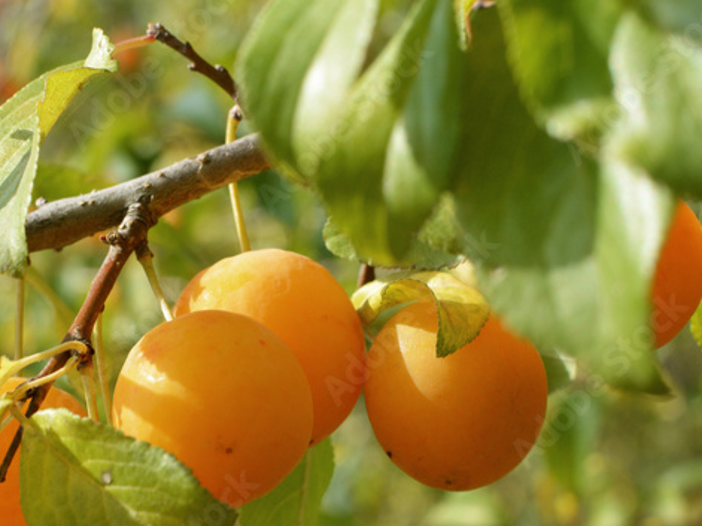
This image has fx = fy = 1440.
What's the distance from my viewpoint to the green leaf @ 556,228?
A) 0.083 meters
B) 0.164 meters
B
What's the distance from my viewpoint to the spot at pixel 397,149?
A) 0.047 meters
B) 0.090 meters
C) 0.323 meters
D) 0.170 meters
D
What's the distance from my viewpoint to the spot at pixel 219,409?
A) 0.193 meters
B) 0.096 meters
A
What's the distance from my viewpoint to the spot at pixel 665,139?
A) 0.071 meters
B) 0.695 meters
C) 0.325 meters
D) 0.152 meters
D
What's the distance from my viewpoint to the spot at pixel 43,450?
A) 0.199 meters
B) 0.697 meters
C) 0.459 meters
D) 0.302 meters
A
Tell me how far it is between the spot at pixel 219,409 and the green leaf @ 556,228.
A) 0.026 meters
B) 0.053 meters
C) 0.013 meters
B
